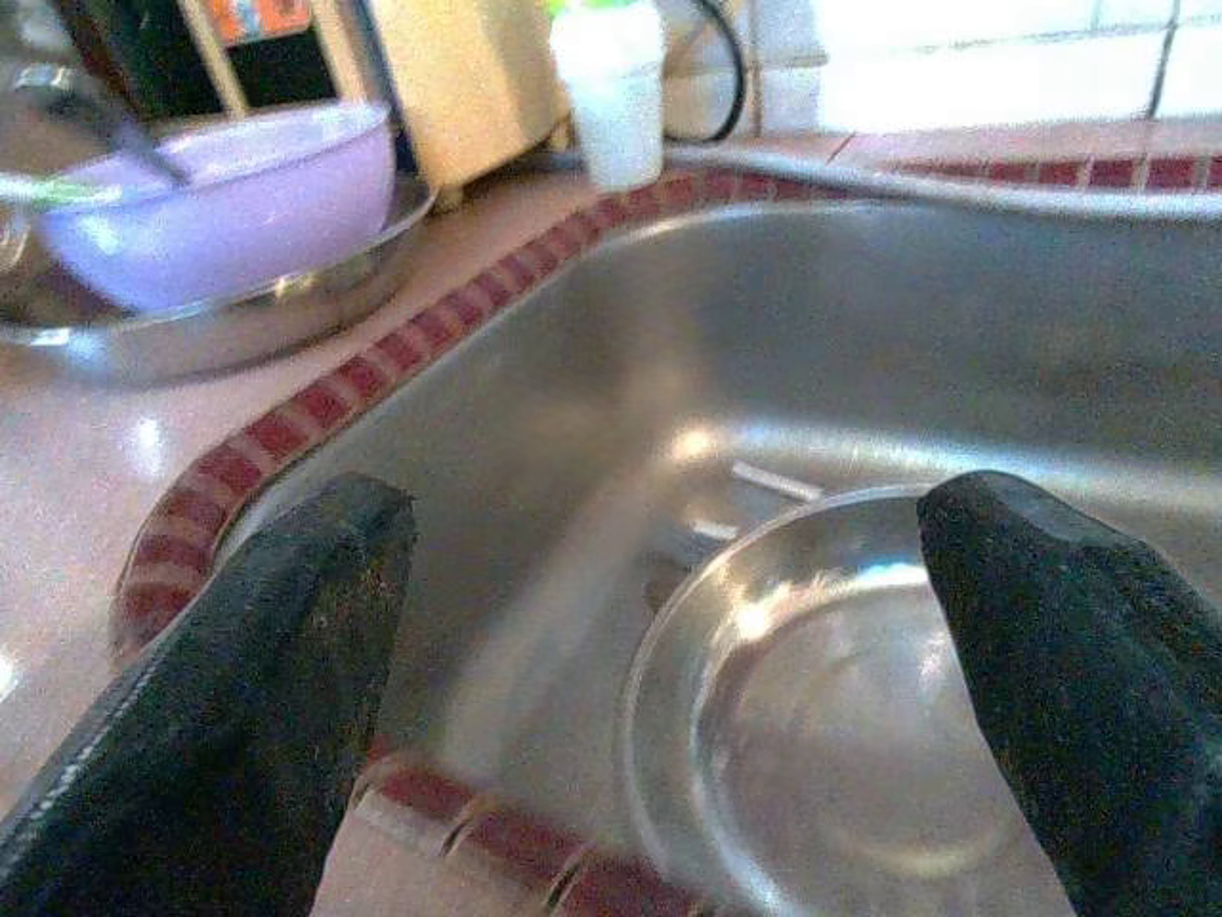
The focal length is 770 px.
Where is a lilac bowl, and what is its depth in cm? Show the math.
Position in the image: (291, 190)
Edges: (54, 255), (392, 166)
Apparent size = √((392 − 54)² + (255 − 166)²) = 350 px
Actual size ≈ 12.5 cm
Depth = focal length × actual size / apparent size = 770 × 12.5 / 350 = 27.5 cm
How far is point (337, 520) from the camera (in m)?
0.081
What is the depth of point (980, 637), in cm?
8.6
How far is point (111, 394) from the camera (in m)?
0.293
